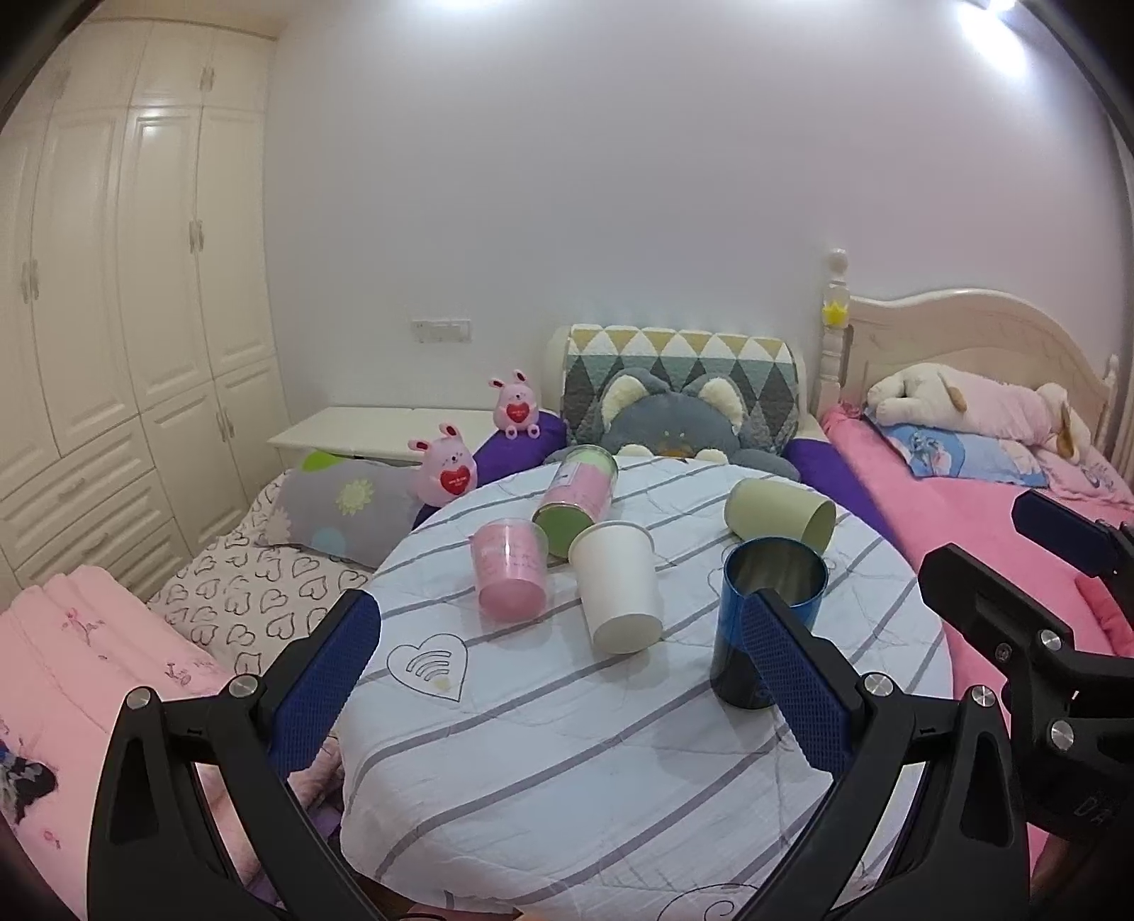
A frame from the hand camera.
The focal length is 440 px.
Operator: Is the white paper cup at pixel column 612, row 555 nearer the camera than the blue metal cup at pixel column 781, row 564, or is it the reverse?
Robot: The blue metal cup
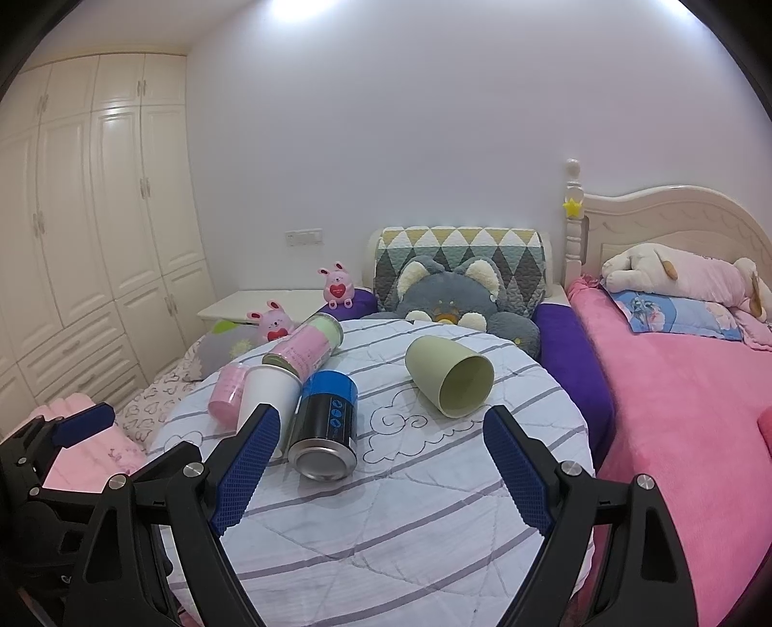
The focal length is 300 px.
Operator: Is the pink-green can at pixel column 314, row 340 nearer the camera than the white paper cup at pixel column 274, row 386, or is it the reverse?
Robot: The white paper cup
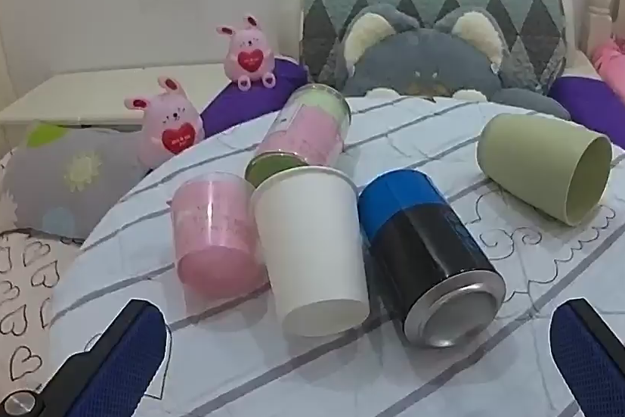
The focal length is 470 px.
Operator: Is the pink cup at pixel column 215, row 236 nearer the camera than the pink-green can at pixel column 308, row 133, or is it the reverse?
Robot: The pink cup
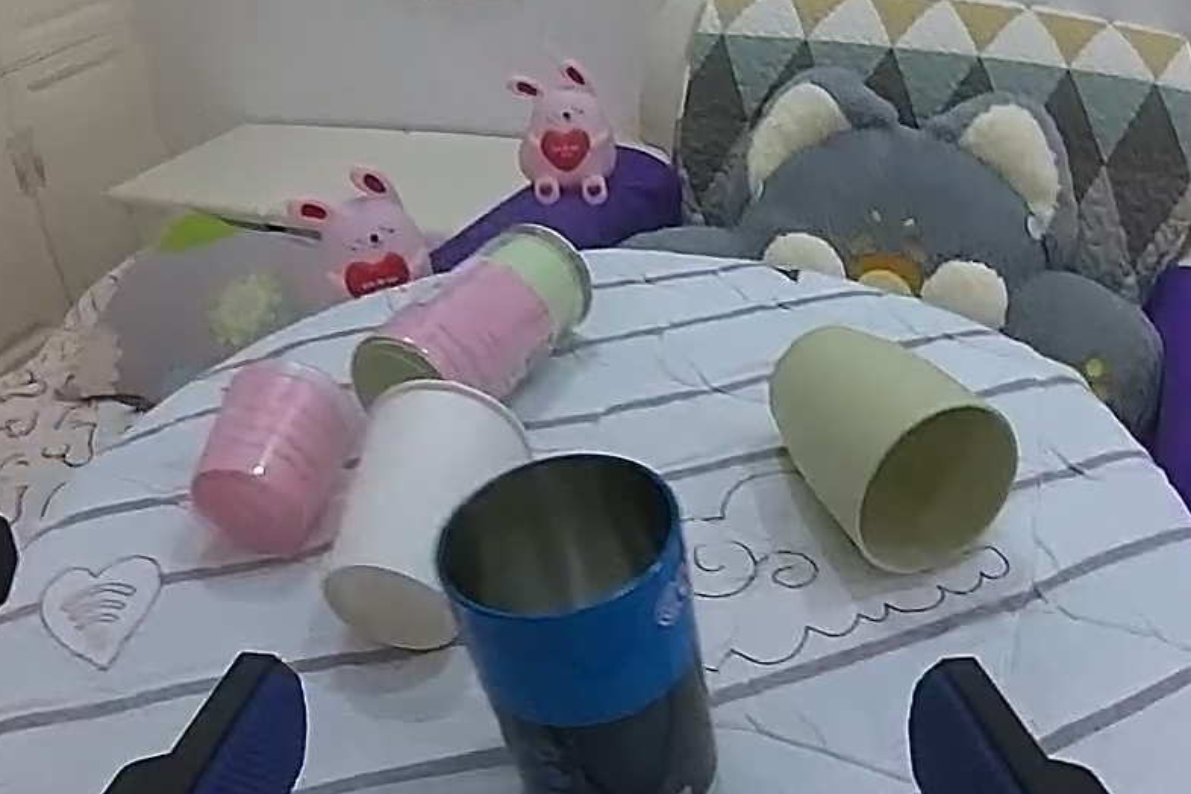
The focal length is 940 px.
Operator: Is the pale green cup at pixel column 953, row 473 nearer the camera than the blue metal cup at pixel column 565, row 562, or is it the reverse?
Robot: The blue metal cup
